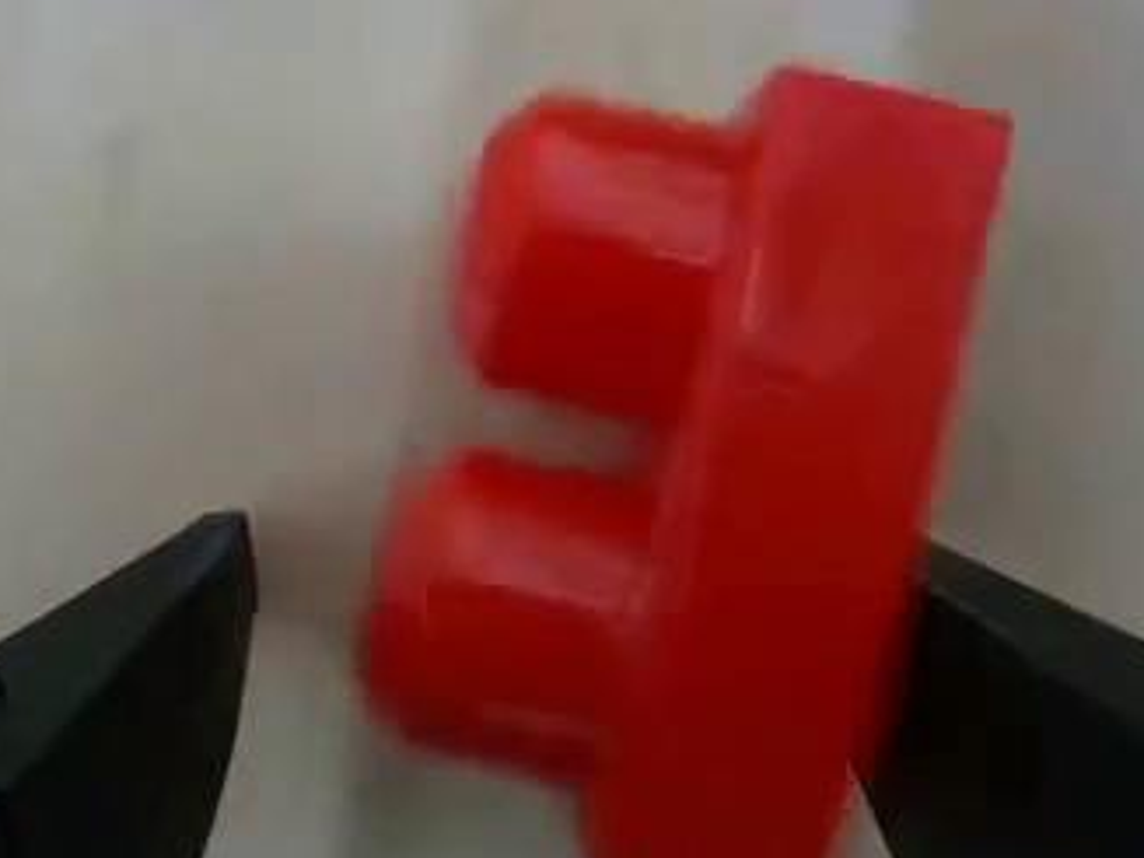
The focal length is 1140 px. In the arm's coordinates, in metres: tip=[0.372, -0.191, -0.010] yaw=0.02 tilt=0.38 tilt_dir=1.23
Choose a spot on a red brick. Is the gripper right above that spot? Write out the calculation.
Red brick: pixel (729, 506)
Where the gripper would land: (542, 555)
Error right in the image ≈ 0.004 m
Error up in the image ≈ 0.009 m
Image right, in the arm's axes = (cos(yaw), sin(yaw)) = (cos(0.02), sin(0.02)) = (1.000, 0.020)
Image up, in the arm's axes = (-sin(yaw), cos(yaw)) = (-0.020, 1.000)
Move = error right × image right + error up × image up = 0.004 × (1.000, 0.020) + 0.009 × (-0.020, 1.000) = (0.004, 0.009) m
Target = tip + move = (0.372, -0.191) + (0.004, 0.009) = (0.376, -0.182) m
Length of the move = √(0.004² + 0.009²) = 0.010 m
Lined up (within 0.02 m)? 0.010 < 0.02, so yes
